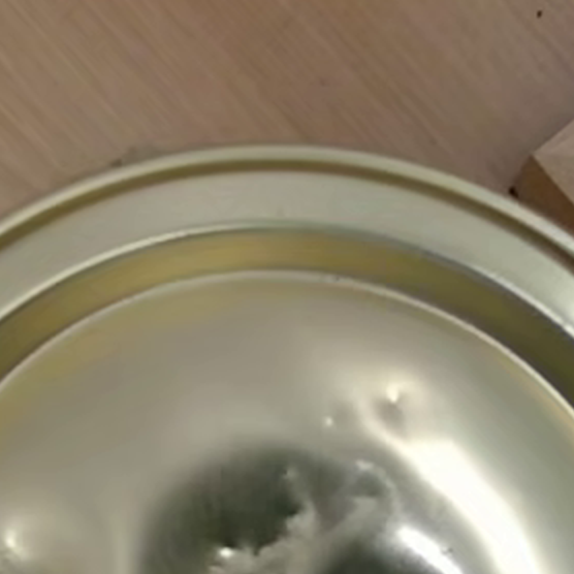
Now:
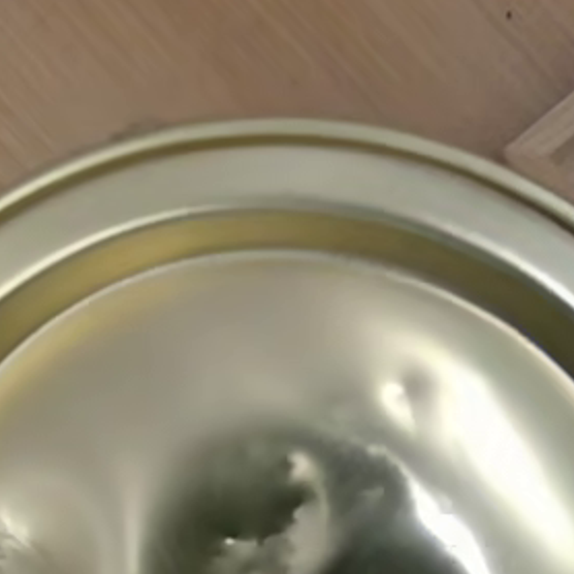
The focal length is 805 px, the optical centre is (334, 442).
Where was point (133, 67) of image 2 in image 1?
[159, 64]
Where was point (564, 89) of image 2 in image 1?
out of view
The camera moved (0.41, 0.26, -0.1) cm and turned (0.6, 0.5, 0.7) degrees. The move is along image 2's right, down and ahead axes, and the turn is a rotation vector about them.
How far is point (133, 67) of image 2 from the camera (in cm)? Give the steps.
Match in image 1: (159, 64)
Lens distortion: small
With the camera's turn undone = (159, 64) rotated by (-0.6, -0.5, -0.7) degrees = (148, 76)
Disparity in x = 148 - 133 = 15 px
Pixels from centre = 148 - 334 = -186 px
Depth = (focal length × move right - pixels from centre × move ahead) / disparity = (805 × 0.41 - (-186) × (-0.1)) / 15 = (330.05 - 18.6) / 15 = 311.45 / 15 = 20.8 cm
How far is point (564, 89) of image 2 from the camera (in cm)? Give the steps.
Match in image 1: out of view, so can't triangulate
Depth by eye ≈ 20.9 cm
